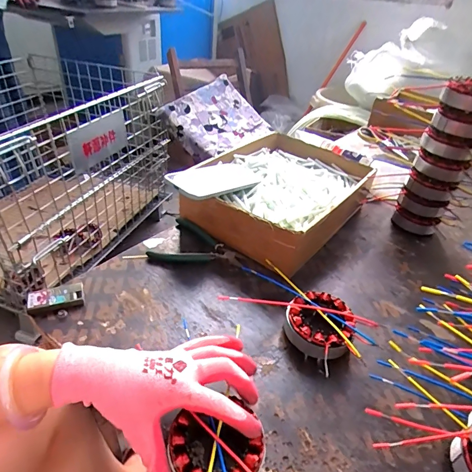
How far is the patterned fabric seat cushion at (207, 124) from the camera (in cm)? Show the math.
Endpoints: (173, 138), (245, 100)
Physical size: about 32.4 cm
Size in pixels = sqrt((245 - 173)^2 + (138 - 100)^2) = 81 px
Focal length: about 360 px
Distance = focal length * physical size / size in pixels = 360 * 32.4 / 81 = 144.0 cm
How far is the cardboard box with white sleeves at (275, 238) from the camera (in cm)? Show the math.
Endpoints: (199, 163), (333, 235)
Physical size: about 28.2 cm
Size in pixels = sqrt((333 - 199)^2 + (235 - 163)^2) = 152 px
Distance = focal length * physical size / size in pixels = 360 * 28.2 / 152 = 66.8 cm
